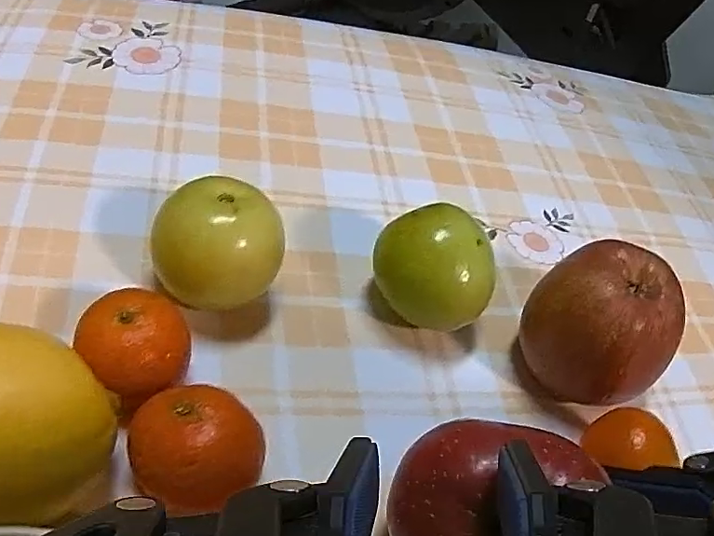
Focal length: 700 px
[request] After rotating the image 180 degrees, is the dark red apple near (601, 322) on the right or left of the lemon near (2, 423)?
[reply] Left.
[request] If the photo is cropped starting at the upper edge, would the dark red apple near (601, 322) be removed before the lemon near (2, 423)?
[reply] Yes.
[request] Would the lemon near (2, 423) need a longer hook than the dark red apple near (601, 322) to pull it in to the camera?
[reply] No.
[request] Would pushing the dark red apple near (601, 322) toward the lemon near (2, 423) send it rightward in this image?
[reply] No.
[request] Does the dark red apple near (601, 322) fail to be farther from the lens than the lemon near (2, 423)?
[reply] No.
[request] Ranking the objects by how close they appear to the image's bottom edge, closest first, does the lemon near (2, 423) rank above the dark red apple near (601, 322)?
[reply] Yes.
